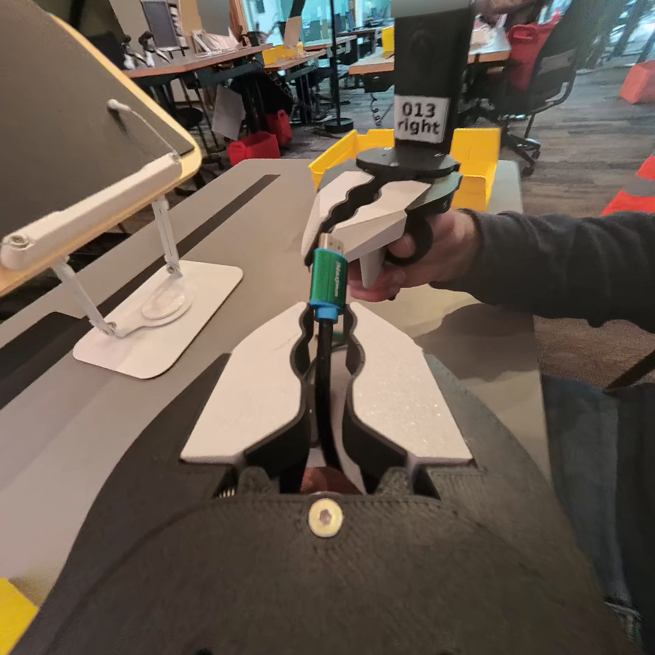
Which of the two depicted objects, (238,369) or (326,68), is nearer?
(238,369)

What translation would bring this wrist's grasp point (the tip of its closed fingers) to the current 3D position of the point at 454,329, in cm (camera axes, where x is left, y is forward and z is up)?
(-15.6, 19.4, -1.2)

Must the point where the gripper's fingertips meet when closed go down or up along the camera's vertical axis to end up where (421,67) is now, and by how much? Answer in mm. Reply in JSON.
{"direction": "up", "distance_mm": 154}

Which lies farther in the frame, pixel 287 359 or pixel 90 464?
pixel 90 464

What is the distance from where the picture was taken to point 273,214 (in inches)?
23.48

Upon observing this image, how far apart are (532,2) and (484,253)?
116.51 inches

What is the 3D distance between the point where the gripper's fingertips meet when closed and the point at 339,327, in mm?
212

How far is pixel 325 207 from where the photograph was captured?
0.517 ft

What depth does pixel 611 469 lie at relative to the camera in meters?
0.241

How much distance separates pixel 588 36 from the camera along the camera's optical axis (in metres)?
1.691

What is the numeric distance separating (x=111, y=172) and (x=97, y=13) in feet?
26.766

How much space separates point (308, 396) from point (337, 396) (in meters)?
0.032

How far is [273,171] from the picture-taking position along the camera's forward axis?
0.772 m

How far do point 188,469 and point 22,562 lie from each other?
32.2cm

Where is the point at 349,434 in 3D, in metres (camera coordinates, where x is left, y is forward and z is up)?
(-0.006, 0.074, -0.029)

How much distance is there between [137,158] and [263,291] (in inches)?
8.45

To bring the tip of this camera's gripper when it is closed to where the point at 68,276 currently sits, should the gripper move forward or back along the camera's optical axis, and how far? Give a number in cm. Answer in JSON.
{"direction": "forward", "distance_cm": 13.9}

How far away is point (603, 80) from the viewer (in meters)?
3.701

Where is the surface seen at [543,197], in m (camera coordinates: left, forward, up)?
(-1.468, 1.870, 0.888)

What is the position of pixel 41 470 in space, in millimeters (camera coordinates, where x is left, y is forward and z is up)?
(289, 277, -145)

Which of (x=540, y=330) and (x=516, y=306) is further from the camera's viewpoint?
(x=540, y=330)

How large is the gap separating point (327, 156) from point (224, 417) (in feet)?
1.839

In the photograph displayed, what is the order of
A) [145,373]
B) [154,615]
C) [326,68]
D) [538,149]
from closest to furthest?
1. [154,615]
2. [145,373]
3. [538,149]
4. [326,68]

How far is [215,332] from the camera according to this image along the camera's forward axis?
0.379 meters

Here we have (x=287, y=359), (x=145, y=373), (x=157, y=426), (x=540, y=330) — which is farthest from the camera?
(x=540, y=330)

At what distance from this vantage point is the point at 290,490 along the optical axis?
239mm

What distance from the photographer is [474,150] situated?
520 mm
